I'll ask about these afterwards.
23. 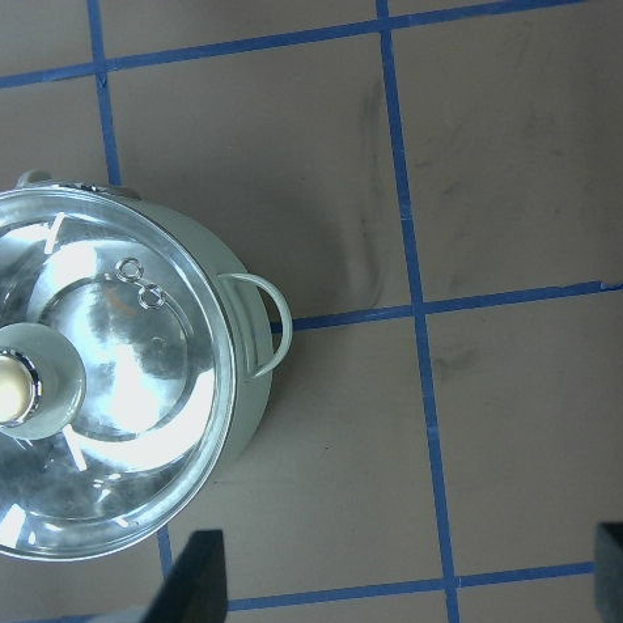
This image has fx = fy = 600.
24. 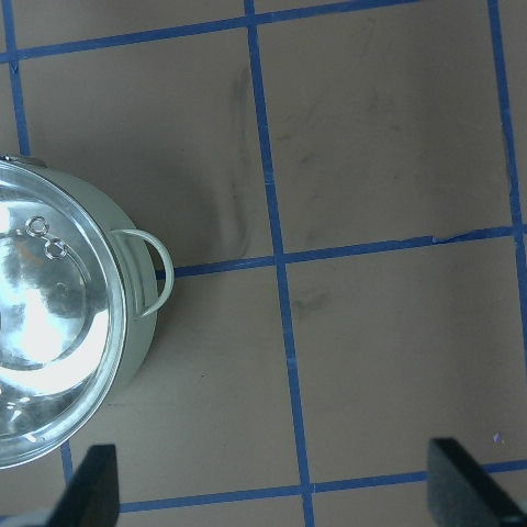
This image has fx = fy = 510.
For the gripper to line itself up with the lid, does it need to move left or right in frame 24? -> left
